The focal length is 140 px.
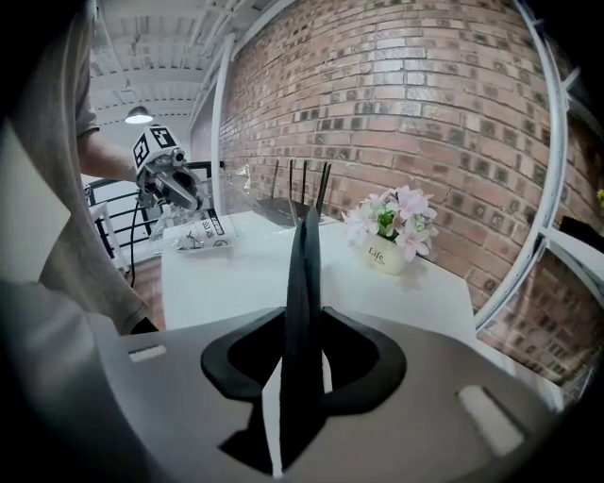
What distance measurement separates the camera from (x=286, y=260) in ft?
1.059

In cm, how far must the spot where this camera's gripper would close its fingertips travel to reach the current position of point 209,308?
17.5

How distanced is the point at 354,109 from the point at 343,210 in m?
0.405

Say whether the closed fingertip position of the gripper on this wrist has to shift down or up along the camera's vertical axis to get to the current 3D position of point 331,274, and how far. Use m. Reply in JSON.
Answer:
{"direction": "down", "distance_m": 0.030}

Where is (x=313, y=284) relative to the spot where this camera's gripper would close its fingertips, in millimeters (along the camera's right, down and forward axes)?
(14, -15, 3)

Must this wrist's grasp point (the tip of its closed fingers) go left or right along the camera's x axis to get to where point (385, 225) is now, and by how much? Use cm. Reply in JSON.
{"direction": "right", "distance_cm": 17.8}

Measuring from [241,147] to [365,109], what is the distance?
3.716 ft

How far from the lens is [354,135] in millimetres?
450

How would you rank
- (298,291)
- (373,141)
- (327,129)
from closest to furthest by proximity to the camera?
(298,291) < (373,141) < (327,129)

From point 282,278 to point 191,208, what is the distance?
0.221 m

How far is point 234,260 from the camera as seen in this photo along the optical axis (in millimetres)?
297

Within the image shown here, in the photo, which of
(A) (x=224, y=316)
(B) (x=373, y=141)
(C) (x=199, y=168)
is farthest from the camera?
(C) (x=199, y=168)

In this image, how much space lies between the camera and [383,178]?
42.8 centimetres

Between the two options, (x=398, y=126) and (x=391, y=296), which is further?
(x=398, y=126)

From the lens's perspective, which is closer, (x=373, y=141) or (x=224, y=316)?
(x=224, y=316)

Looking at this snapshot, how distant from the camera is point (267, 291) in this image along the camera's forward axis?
0.785ft

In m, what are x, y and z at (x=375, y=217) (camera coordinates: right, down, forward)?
(0.140, -0.038, 0.265)

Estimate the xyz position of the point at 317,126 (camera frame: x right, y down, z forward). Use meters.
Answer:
(0.058, -0.494, 0.545)

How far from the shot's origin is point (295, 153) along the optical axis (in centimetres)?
67.7

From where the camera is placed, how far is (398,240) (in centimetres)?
21.4

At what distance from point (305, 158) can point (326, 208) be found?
271mm

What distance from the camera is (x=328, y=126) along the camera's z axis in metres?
0.509

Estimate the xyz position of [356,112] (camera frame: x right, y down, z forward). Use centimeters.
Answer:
(19.3, -46.3, 41.3)

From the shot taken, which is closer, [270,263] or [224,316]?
[224,316]

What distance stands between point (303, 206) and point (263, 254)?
1.004ft

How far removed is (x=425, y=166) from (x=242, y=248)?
1.881 ft

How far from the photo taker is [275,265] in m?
0.302
